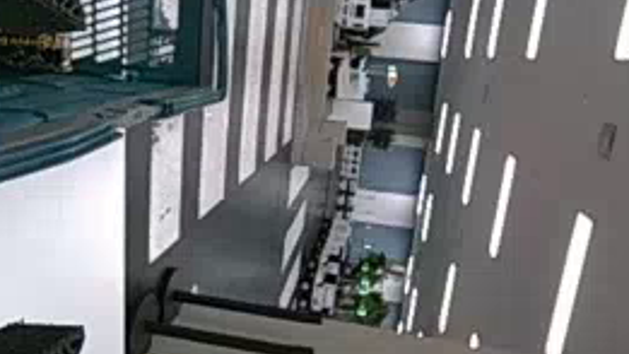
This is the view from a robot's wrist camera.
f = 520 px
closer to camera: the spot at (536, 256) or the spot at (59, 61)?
spot at (59, 61)
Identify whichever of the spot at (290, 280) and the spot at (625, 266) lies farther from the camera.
spot at (290, 280)
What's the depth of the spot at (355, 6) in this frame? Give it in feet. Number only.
28.7
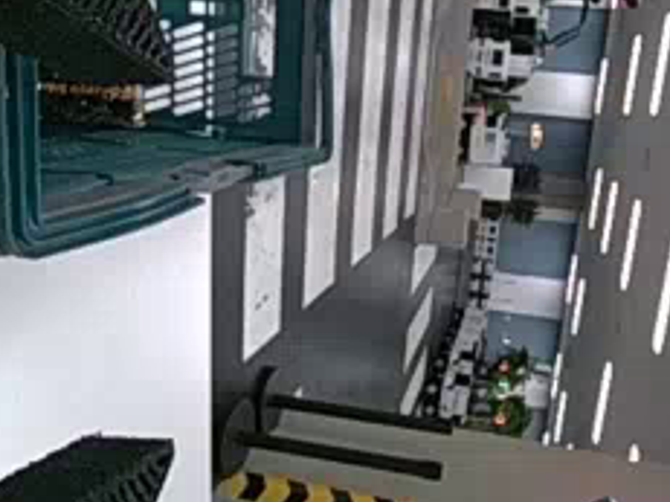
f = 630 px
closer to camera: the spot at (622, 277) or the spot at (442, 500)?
spot at (442, 500)
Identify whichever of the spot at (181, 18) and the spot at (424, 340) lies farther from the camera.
spot at (424, 340)
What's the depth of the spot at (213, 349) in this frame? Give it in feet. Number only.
7.9
